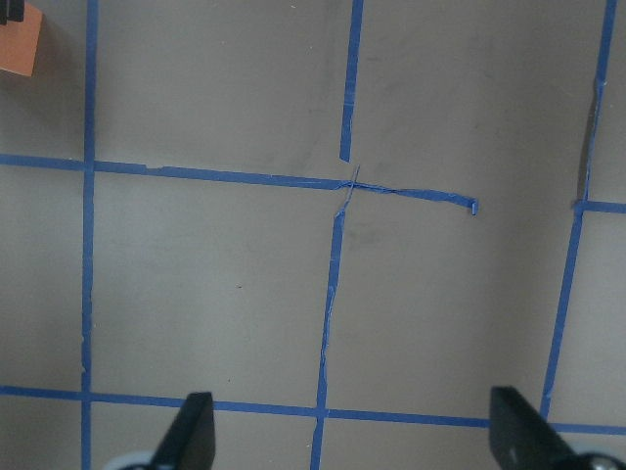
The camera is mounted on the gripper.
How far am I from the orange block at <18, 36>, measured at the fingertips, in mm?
418 millimetres

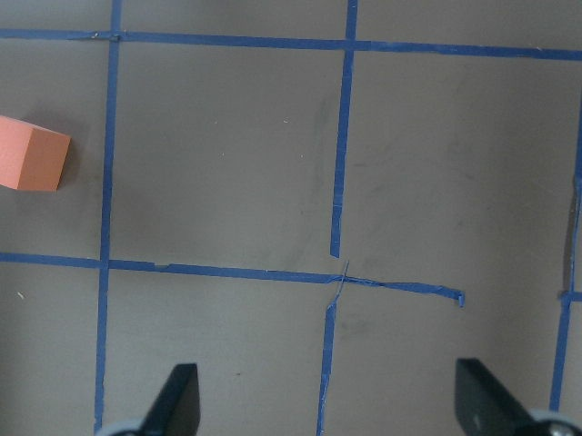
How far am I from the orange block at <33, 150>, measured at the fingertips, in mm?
368 millimetres

